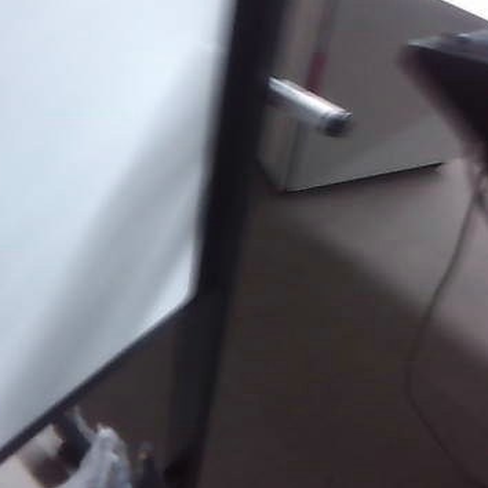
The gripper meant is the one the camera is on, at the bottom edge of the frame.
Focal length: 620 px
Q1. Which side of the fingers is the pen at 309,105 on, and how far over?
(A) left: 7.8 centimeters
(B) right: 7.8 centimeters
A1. (B)

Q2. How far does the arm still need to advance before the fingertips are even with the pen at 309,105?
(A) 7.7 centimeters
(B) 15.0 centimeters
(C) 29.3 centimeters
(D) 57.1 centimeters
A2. (C)

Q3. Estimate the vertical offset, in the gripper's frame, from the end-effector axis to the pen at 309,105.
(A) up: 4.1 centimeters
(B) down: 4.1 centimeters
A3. (B)

